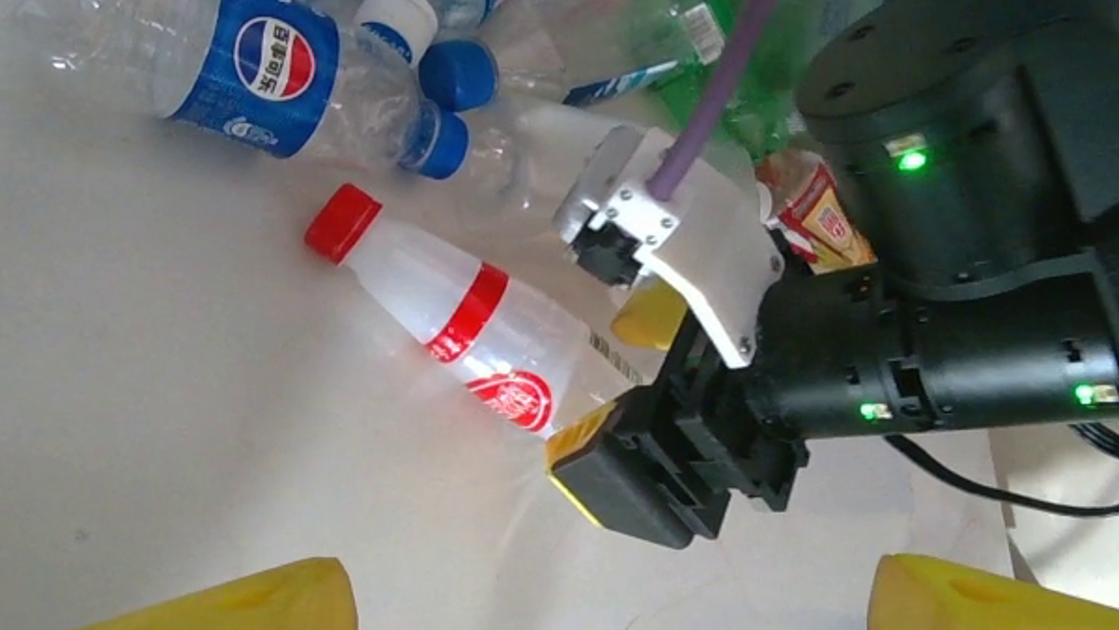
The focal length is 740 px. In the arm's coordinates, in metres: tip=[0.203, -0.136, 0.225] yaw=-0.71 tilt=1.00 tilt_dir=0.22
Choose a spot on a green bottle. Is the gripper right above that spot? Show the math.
Green bottle: at (757, 116)
Where the gripper would land: (178, 563)
Gap right in the picture ≈ 0.267 m
Gap up in the picture ≈ 0.251 m
Picture right, in the arm's axes = (cos(yaw), sin(yaw)) = (cos(-0.71), sin(-0.71)) = (0.758, -0.652)
Picture up, in the arm's axes = (-sin(yaw), cos(yaw)) = (0.652, 0.758)
Move = gap right × picture right + gap up × picture up = 0.267 × (0.758, -0.652) + 0.251 × (0.652, 0.758) = (0.366, 0.016) m
Goal = tip + move = (0.203, -0.136) + (0.366, 0.016) = (0.569, -0.120) m
Length of the move = √(0.366² + 0.016²) = 0.366 m
Lined up (within 0.02 m)? 0.366 ≥ 0.02, so no
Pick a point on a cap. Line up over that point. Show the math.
Cap: at (346, 217)
Where the gripper would land: (178, 563)
Gap right in the picture ≈ 0.035 m
Gap up in the picture ≈ 0.125 m
Picture right, in the arm's axes = (cos(yaw), sin(yaw)) = (cos(-0.71), sin(-0.71)) = (0.758, -0.652)
Picture up, in the arm's axes = (-sin(yaw), cos(yaw)) = (0.652, 0.758)
Move = gap right × picture right + gap up × picture up = 0.035 × (0.758, -0.652) + 0.125 × (0.652, 0.758) = (0.108, 0.072) m
Goal = tip + move = (0.203, -0.136) + (0.108, 0.072) = (0.311, -0.064) m
Length of the move = √(0.108² + 0.072²) = 0.130 m
Lined up before the move (within 0.02 m)? 0.130 ≥ 0.02, so no
